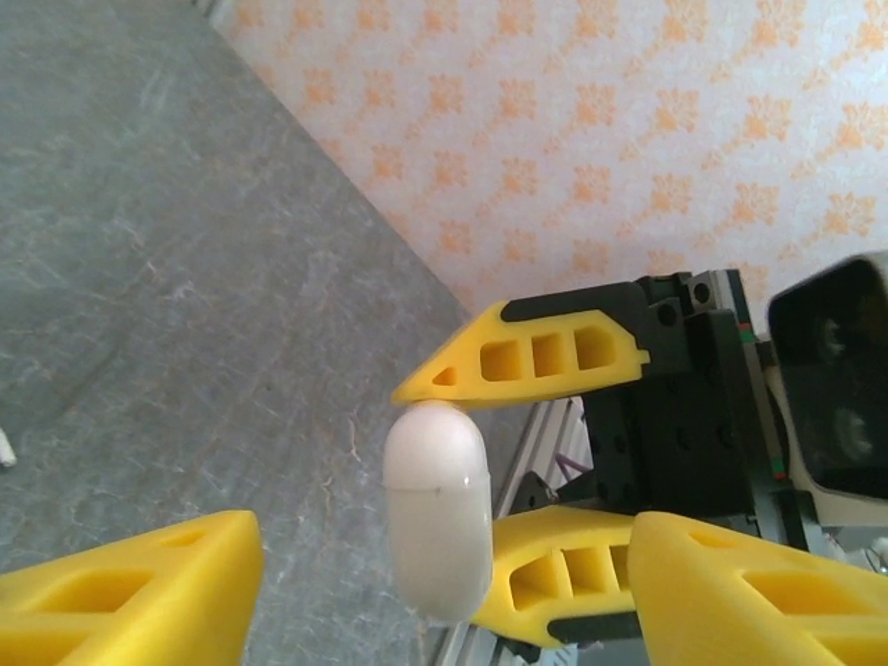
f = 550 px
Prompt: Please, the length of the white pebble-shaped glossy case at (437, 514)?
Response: 4.3cm.

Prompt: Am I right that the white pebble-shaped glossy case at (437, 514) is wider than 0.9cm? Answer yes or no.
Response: Yes.

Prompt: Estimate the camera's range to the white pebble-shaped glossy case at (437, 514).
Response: 10.1cm.

